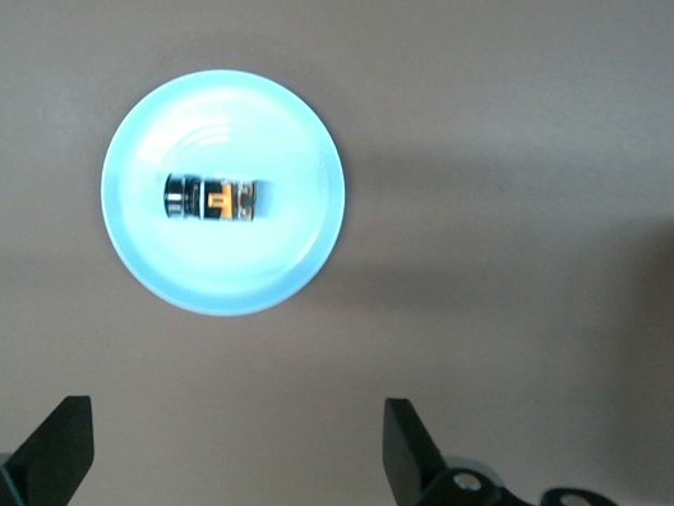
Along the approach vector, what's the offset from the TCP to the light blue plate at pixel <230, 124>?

22.5 cm

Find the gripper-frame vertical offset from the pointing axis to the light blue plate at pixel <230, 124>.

up 12.9 cm

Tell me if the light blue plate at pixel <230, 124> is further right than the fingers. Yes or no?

no

